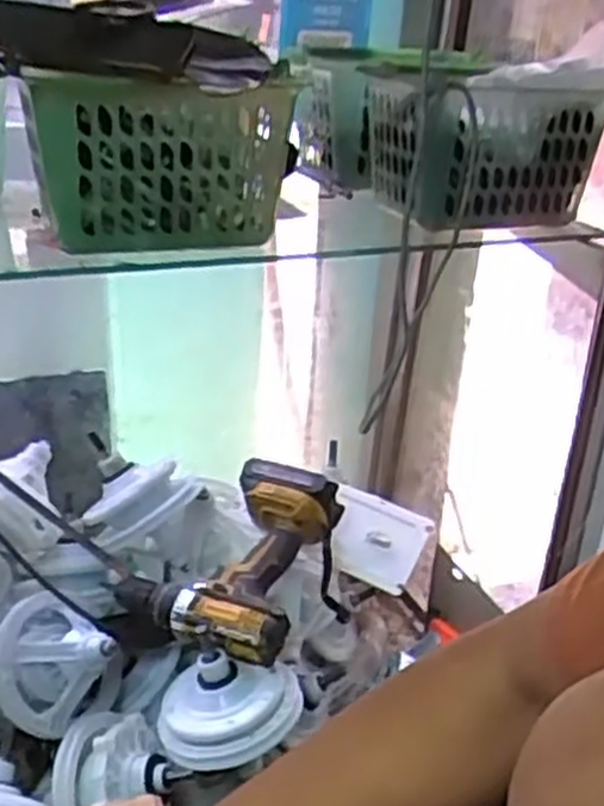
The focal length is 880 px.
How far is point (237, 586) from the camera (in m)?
0.958
